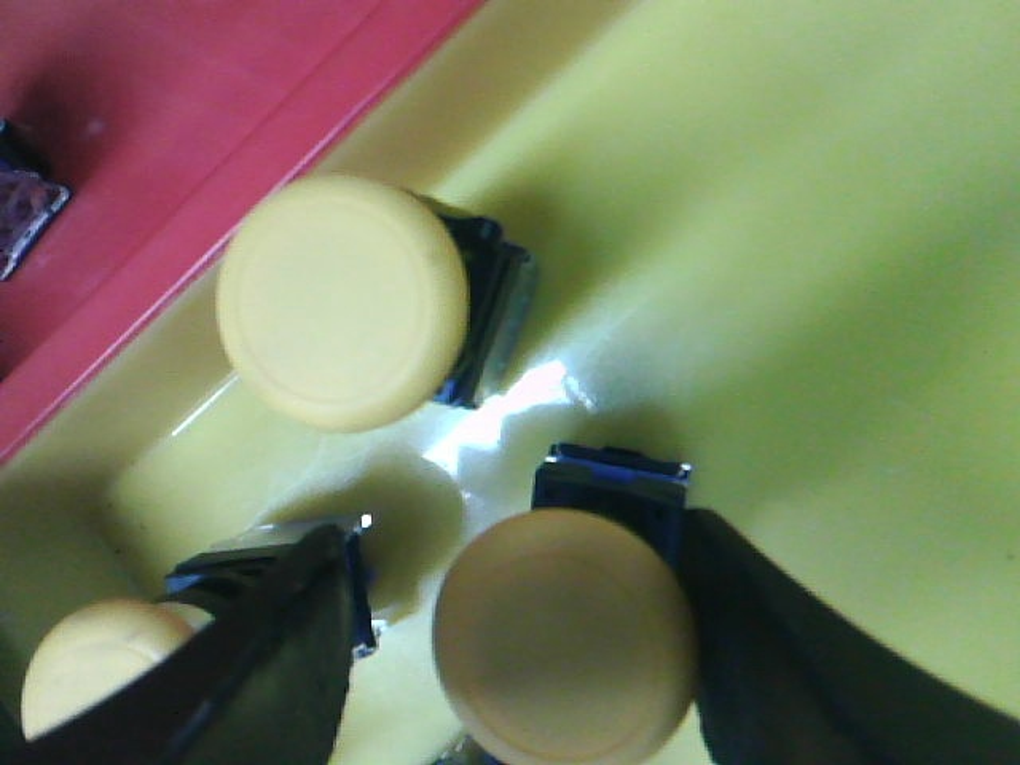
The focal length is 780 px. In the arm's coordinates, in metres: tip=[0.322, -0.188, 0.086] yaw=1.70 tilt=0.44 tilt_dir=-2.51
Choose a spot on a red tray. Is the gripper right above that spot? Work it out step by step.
Red tray: at (171, 110)
Going straight down, the gripper lands at: (525, 579)
Offset right in the image ≈ -0.104 m
Offset up in the image ≈ 0.101 m
Image right, in the arm's axes = (cos(yaw), sin(yaw)) = (cos(1.70), sin(1.70)) = (-0.129, 0.992)
Image up, in the arm's axes = (-sin(yaw), cos(yaw)) = (-0.992, -0.129)
Move = offset right × image right + offset up × image up = -0.104 × (-0.129, 0.992) + 0.101 × (-0.992, -0.129) = (-0.087, -0.116) m
Goal = tip + move = (0.322, -0.188) + (-0.087, -0.116) = (0.235, -0.304) m
Distance to move = √((-0.087)² + (-0.116)²) = 0.145 m
Lined up (within 0.02 m)? 0.145 ≥ 0.02, so no
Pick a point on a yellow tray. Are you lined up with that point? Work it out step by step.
Yellow tray: at (762, 195)
Going straight down, the gripper lands at: (525, 579)
Offset right in the image ≈ 0.041 m
Offset up in the image ≈ 0.069 m
Image right, in the arm's axes = (cos(yaw), sin(yaw)) = (cos(1.70), sin(1.70)) = (-0.129, 0.992)
Image up, in the arm's axes = (-sin(yaw), cos(yaw)) = (-0.992, -0.129)
Move = offset right × image right + offset up × image up = 0.041 × (-0.129, 0.992) + 0.069 × (-0.992, -0.129) = (-0.074, 0.032) m
Goal = tip + move = (0.322, -0.188) + (-0.074, 0.032) = (0.248, -0.156) m
Distance to move = √((-0.074)² + 0.032²) = 0.081 m
Lined up (within 0.02 m)? 0.081 ≥ 0.02, so no
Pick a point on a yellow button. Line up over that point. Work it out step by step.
Yellow button: at (341, 290)
Going straight down, the gripper lands at: (525, 579)
Offset right in the image ≈ -0.024 m
Offset up in the image ≈ 0.043 m
Image right, in the arm's axes = (cos(yaw), sin(yaw)) = (cos(1.70), sin(1.70)) = (-0.129, 0.992)
Image up, in the arm's axes = (-sin(yaw), cos(yaw)) = (-0.992, -0.129)
Move = offset right × image right + offset up × image up = -0.024 × (-0.129, 0.992) + 0.043 × (-0.992, -0.129) = (-0.040, -0.029) m
Goal = tip + move = (0.322, -0.188) + (-0.040, -0.029) = (0.282, -0.217) m
Distance to move = √((-0.040)² + (-0.029)²) = 0.049 m
Lined up to begin with (within 0.02 m)? 0.049 ≥ 0.02, so no
